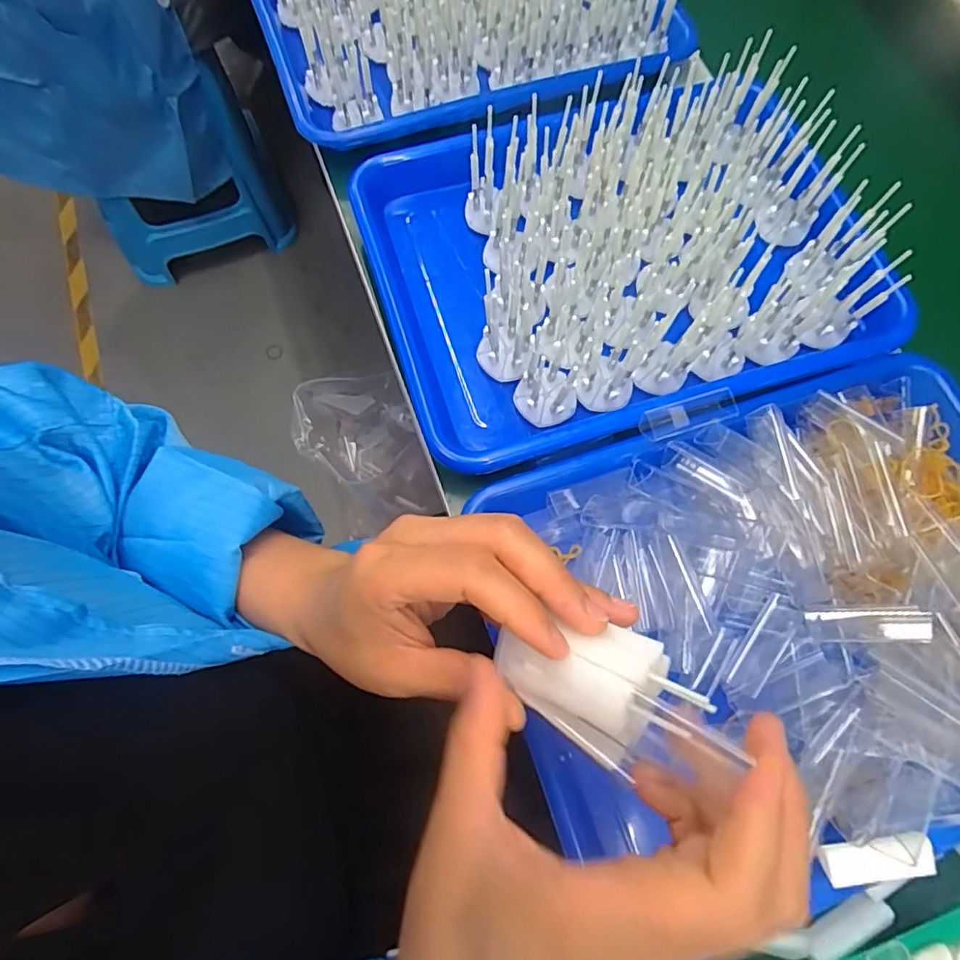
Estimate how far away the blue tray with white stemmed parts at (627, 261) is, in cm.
38.7
